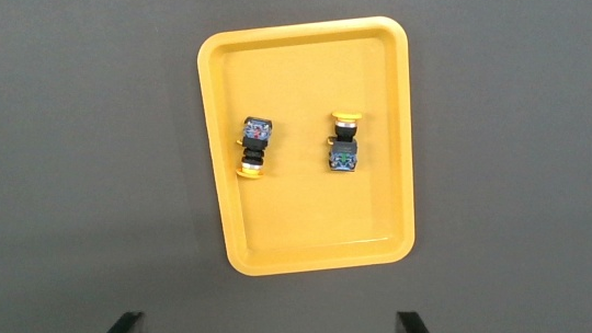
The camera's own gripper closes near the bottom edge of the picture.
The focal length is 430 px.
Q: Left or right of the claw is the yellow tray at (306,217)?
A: Right, as far as I can tell.
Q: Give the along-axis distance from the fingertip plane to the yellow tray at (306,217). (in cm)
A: Looks like 44.4 cm.
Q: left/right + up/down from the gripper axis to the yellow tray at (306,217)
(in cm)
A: Move the gripper 3.7 cm right and 4.9 cm down.
